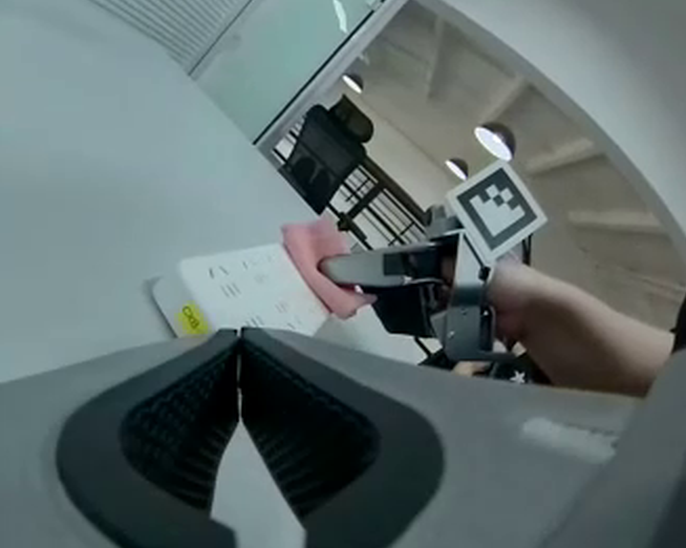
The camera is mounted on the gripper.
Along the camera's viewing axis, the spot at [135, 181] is 22.7 cm out.
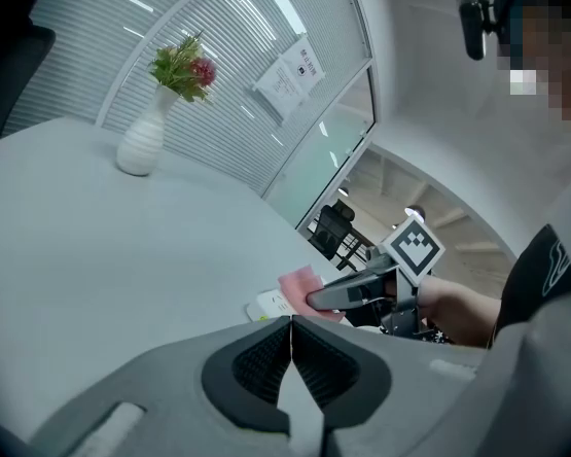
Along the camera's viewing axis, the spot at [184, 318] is 13.2 cm out.
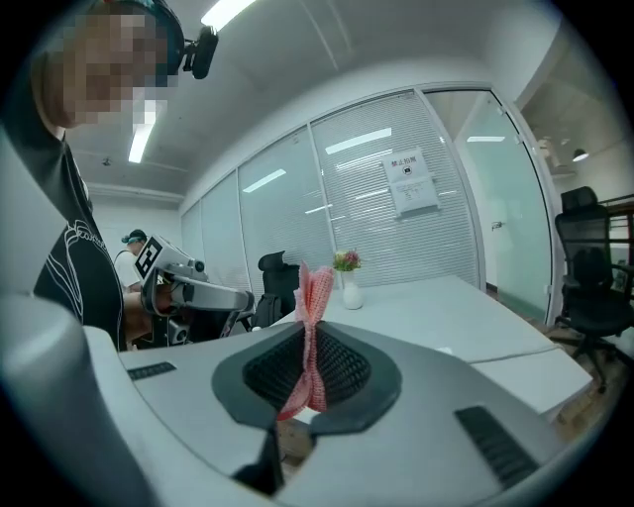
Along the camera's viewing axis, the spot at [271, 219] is 168.1 cm out.
